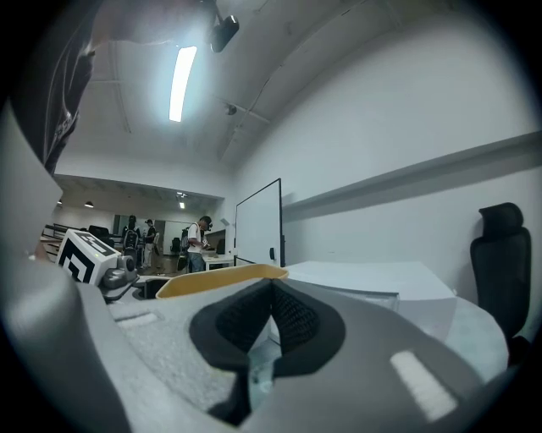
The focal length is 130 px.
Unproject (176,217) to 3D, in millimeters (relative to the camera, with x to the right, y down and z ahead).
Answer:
(-4208, 106, 4895)

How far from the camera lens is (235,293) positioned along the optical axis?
82 millimetres

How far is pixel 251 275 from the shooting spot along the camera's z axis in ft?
0.756

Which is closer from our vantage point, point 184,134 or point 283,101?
point 283,101

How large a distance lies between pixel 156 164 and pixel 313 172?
10.415ft

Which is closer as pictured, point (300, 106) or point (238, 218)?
point (300, 106)

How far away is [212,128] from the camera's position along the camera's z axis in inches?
82.35

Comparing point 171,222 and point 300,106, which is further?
point 171,222

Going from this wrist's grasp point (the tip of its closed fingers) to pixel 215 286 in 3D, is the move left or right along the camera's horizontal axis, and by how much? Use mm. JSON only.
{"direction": "left", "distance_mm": 95}

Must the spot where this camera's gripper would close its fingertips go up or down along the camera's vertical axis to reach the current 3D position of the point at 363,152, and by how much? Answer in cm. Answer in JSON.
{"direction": "up", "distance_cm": 50.3}

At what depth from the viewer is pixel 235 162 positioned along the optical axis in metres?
3.138

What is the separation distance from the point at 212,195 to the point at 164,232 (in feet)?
12.664

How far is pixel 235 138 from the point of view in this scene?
233.4 cm

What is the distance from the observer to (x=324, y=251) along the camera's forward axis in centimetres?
109.3

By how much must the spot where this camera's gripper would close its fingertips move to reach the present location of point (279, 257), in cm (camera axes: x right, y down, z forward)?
(7.1, 32.7, 101.2)

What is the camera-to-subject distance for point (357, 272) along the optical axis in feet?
0.993

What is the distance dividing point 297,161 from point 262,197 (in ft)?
1.834

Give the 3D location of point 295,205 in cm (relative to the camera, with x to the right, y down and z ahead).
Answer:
(25.9, -11.1, 135.8)

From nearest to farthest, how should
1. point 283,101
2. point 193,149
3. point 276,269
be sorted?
point 276,269, point 283,101, point 193,149

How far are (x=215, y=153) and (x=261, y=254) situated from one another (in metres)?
2.823

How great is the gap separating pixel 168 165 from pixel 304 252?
3.191m

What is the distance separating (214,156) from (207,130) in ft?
2.671

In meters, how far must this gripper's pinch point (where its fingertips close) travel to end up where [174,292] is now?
0.176

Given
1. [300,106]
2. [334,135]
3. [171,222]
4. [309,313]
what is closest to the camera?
[309,313]

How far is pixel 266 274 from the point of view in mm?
227

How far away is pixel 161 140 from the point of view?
215.3 centimetres

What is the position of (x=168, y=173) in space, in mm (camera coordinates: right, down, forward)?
(-2248, -911, 2282)
